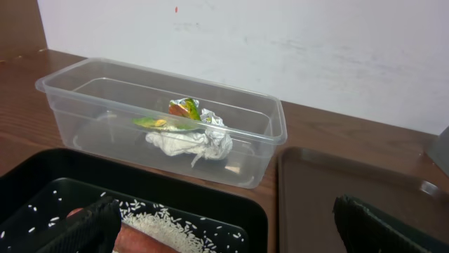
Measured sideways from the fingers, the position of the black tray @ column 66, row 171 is 200 millimetres to the left.
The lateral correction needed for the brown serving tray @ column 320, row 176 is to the right.
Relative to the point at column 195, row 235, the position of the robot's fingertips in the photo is higher.
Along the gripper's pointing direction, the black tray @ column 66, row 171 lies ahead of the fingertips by 158 millimetres.
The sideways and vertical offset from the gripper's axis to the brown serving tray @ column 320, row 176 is 159 millimetres to the right and 170 millimetres down.
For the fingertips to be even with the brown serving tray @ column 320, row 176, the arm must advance 238 millimetres.
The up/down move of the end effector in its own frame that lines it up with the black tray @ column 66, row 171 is 103 millimetres down.
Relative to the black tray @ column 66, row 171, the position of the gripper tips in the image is lower.
